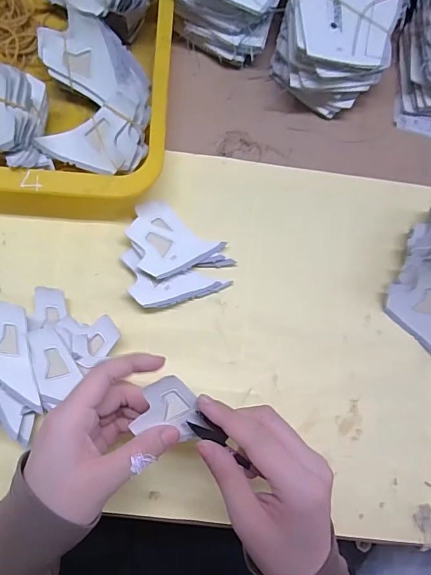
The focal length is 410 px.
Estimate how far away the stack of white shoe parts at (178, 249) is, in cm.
35.3
